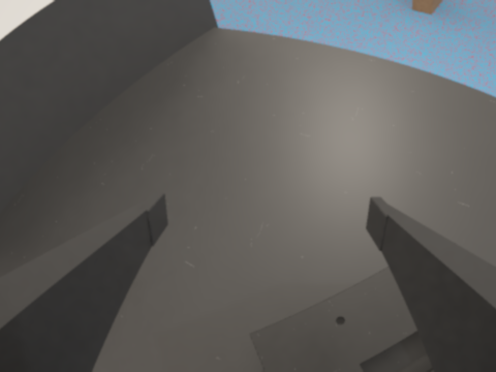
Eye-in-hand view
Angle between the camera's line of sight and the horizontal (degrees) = 50
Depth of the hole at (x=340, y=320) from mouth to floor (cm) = 0.4
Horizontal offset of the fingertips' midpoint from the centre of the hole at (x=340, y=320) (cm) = 5.2
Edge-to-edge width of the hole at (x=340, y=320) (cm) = 0.6
